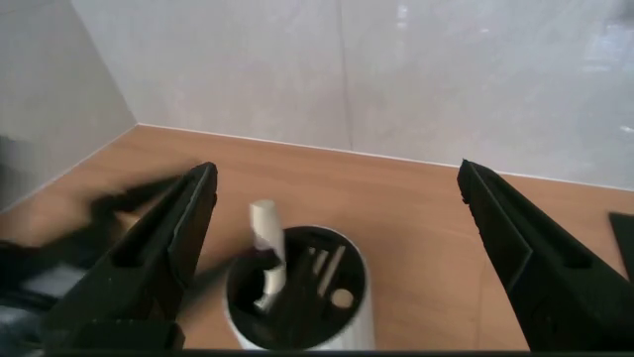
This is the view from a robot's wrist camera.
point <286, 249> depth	371 mm.
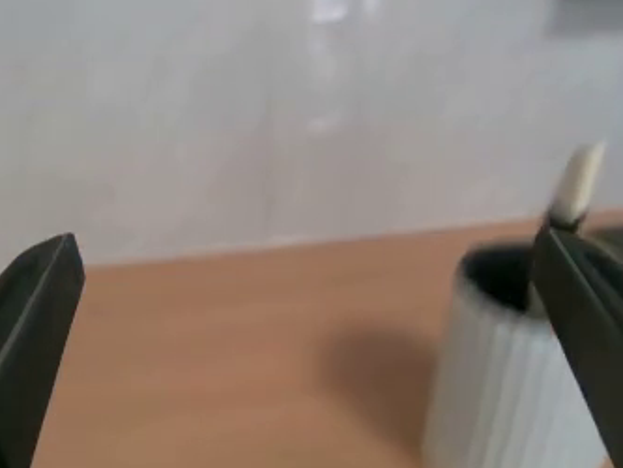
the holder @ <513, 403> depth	450 mm.
